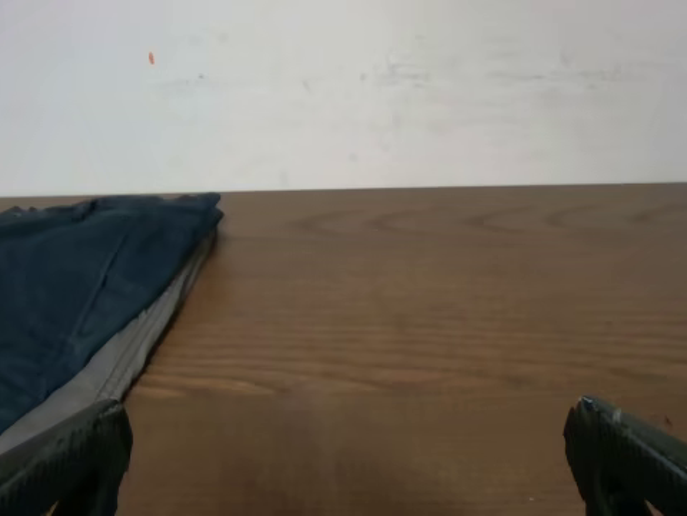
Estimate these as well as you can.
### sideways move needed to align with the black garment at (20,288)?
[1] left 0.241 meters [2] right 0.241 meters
[1] left 0.241 meters

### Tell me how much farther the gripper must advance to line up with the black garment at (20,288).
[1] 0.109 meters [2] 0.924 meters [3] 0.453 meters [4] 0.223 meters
[4] 0.223 meters

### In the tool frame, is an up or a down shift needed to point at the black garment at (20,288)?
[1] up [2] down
[2] down

